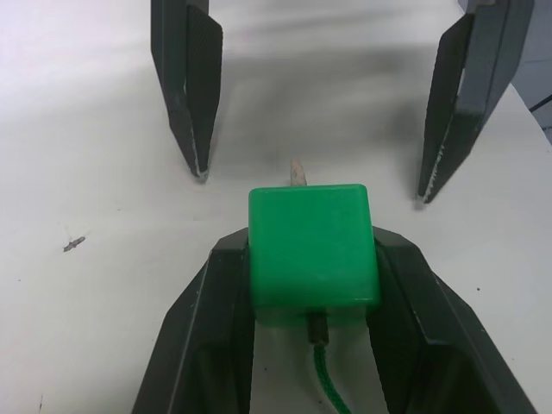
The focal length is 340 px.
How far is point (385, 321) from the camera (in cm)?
6.9
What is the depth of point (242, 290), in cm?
6.9
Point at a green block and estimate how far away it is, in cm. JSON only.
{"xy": [313, 263], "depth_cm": 7.3}
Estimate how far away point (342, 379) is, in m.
0.082
